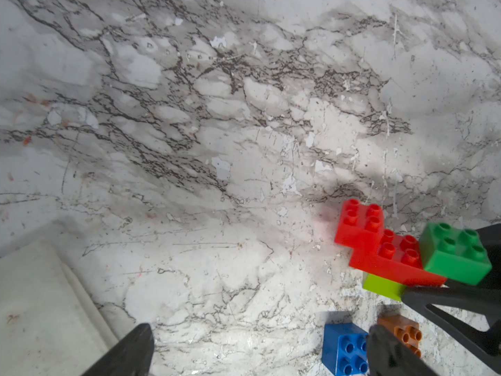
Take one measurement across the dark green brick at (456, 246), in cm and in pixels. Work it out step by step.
Real span: about 3.5 cm
Edges: (448, 278), (461, 229)
Span in pixels = sqrt((461 - 448)^2 + (278 - 229)^2) = 51 px
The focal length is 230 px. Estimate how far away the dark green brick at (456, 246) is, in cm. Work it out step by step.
Distance from the camera = focal length * real span / span in pixels = 230 * 3.5 / 51 = 15.8 cm
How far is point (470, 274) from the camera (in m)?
0.15
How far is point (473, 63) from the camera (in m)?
0.28
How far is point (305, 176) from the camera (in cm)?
20.1
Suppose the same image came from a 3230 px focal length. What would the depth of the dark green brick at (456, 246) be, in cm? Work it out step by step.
Distance from the camera = focal length * real span / span in pixels = 3230 * 3.5 / 51 = 221.7 cm
